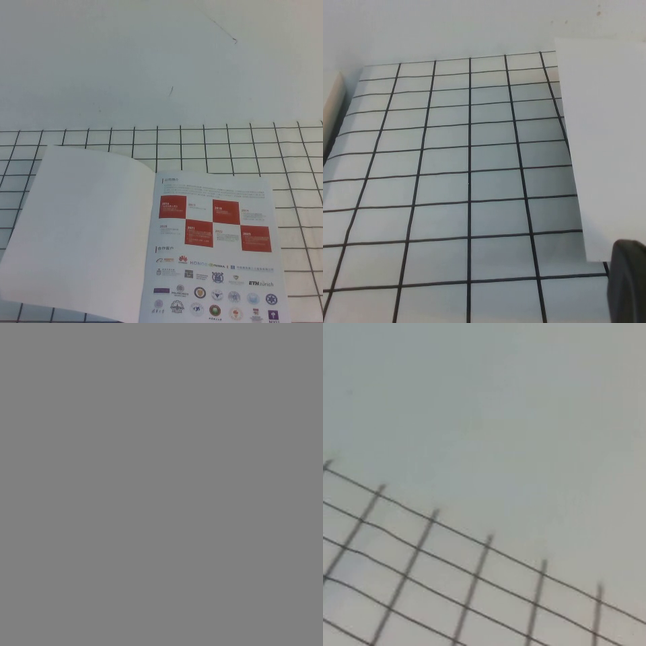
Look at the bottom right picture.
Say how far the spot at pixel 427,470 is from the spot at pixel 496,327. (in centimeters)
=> It comes to 13.1 cm.
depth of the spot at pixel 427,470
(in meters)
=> The depth is 0.651 m.
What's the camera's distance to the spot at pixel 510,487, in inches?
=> The spot at pixel 510,487 sits about 25.5 in away.
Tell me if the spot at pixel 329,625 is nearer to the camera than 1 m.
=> Yes.
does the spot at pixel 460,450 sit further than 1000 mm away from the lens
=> No.
